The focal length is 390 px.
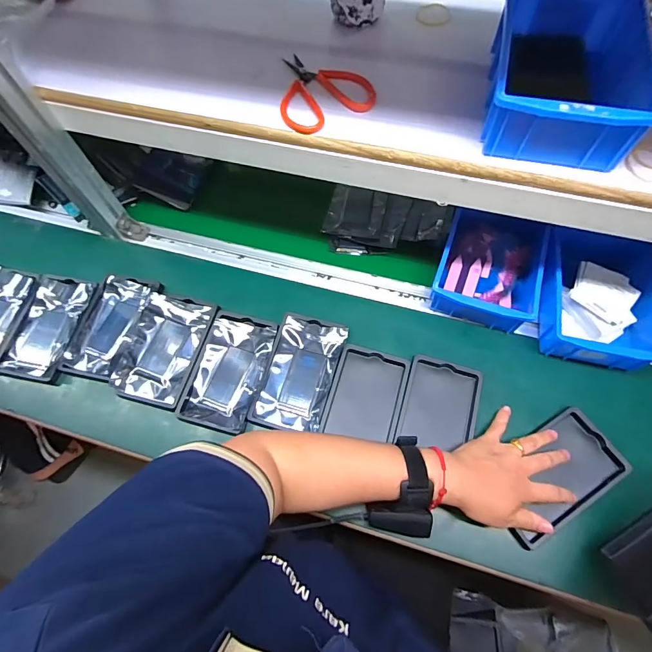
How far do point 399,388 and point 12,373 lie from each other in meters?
0.53

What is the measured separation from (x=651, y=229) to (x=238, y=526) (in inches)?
18.27

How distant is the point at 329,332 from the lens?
1.770ft

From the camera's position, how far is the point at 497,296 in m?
0.55

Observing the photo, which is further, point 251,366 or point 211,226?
point 211,226

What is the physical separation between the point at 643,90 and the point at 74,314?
71.1cm

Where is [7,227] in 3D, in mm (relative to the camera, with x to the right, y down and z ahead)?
(-536, -166, 653)

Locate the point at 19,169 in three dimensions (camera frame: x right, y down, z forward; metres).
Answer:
(-0.532, -0.271, 0.674)

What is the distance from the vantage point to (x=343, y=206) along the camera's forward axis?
25.13 inches

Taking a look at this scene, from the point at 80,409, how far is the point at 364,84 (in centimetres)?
54.0

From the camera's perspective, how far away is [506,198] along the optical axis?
42.2cm

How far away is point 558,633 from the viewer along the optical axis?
2.236 feet

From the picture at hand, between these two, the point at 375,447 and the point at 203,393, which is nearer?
the point at 375,447

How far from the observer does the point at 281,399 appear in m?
0.51

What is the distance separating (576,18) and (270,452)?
0.55 meters

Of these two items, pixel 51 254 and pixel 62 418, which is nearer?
pixel 62 418

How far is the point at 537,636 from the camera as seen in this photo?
2.256 ft

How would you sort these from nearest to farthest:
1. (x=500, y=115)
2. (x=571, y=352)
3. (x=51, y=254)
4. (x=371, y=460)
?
(x=500, y=115)
(x=371, y=460)
(x=571, y=352)
(x=51, y=254)

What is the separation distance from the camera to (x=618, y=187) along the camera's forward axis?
362 millimetres

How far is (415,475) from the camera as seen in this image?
0.40 meters

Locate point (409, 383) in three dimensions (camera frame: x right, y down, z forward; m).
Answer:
(0.109, 0.075, 0.508)

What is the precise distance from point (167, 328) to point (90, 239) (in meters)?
0.22

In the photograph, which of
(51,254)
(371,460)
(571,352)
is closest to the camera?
(371,460)
